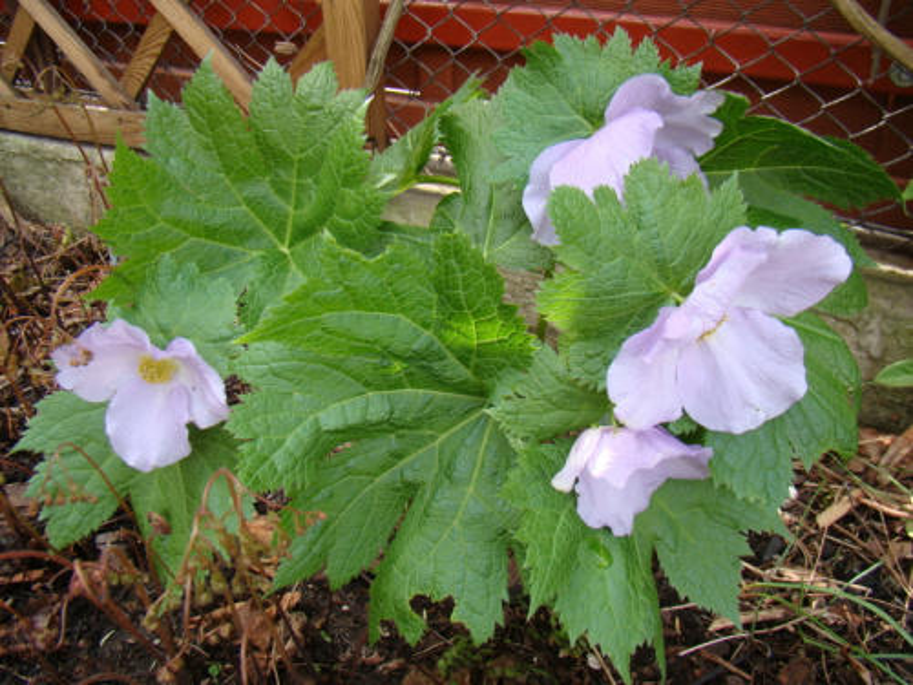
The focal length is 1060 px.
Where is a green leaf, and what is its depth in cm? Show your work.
Position in the image: (389, 422)
Endpoints: (375, 258), (415, 638)
Size in the image = sqrt((415 - 375)^2 + (638 - 258)^2) = 382 px
Real size ≈ 18.9 cm
Depth = focal length * real size / size in the image = 1060 * 18.9 / 382 = 52.4 cm
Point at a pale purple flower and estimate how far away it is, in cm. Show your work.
Position in the image: (729, 335)
Endpoints: (634, 428), (833, 240)
Size in the image = sqrt((833 - 634)^2 + (428 - 240)^2) = 274 px
Real size ≈ 11.7 cm
Depth = focal length * real size / size in the image = 1060 * 11.7 / 274 = 45.3 cm
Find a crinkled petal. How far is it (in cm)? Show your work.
Position in the image: (787, 269)
Endpoints: (714, 258), (848, 273)
Size in the image = sqrt((848 - 714)^2 + (273 - 258)^2) = 135 px
Real size ≈ 5.6 cm
Depth = focal length * real size / size in the image = 1060 * 5.6 / 135 = 44.0 cm
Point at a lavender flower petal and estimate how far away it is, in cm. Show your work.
Position in the image: (742, 373)
Endpoints: (685, 408), (798, 338)
Size in the image = sqrt((798 - 685)^2 + (408 - 338)^2) = 133 px
Real size ≈ 5.7 cm
Depth = focal length * real size / size in the image = 1060 * 5.7 / 133 = 45.4 cm
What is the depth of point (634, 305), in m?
0.467
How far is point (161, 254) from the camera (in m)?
0.575
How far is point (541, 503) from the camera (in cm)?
48.1
